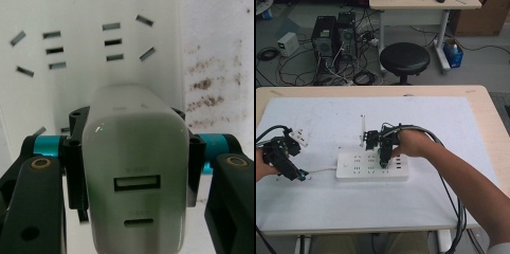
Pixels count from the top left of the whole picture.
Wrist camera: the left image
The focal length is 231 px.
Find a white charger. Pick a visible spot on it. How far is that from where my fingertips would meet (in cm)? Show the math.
Where the fingertips would meet: at (120, 140), depth ≈ 11.2 cm
White charger: at (135, 175), depth ≈ 6.7 cm
Forward = object depth - fingertip depth = 6.7 - 11.2 = -4.5 cm
Right of the fingertips ≈ 0.1 cm
Down from the fingertips ≈ 0.8 cm
Distance = sqrt(forward^2 + right^2 + down^2) = sqrt((-4.5)^2 + 0.1^2 + 0.8^2) = 4.6 cm
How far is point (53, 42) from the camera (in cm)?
9.6
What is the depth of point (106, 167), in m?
0.066
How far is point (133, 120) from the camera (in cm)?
6.2
